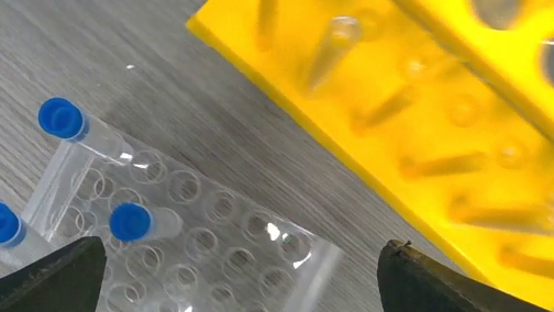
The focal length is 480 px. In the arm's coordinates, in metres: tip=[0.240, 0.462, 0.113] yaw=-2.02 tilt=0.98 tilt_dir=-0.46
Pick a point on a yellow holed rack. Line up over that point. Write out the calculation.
Yellow holed rack: pixel (298, 30)
Spot straight below the gripper: (237, 247)
Gap right in the image ≈ 0.030 m
Gap up in the image ≈ 0.106 m
Image right, in the arm's axes = (cos(yaw), sin(yaw)) = (cos(-2.02), sin(-2.02)) = (-0.434, -0.901)
Image up, in the arm's axes = (-sin(yaw), cos(yaw)) = (0.901, -0.434)
Move = gap right × image right + gap up × image up = 0.030 × (-0.434, -0.901) + 0.106 × (0.901, -0.434) = (0.082, -0.073) m
Target = tip + move = (0.240, 0.462) + (0.082, -0.073) = (0.322, 0.389) m
Length of the move = √(0.082² + (-0.073)²) = 0.110 m
Lined up before moving (within 0.02 m)? 0.110 ≥ 0.02, so no
